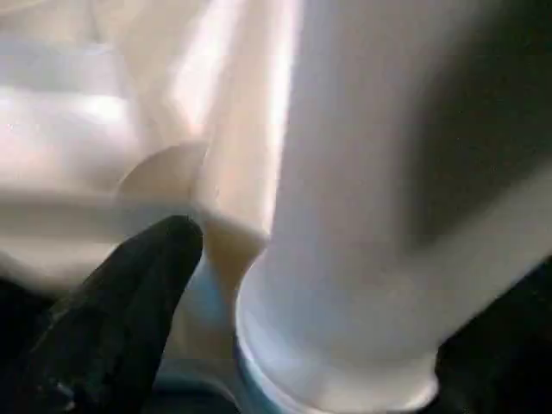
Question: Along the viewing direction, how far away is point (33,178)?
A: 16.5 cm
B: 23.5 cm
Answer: A

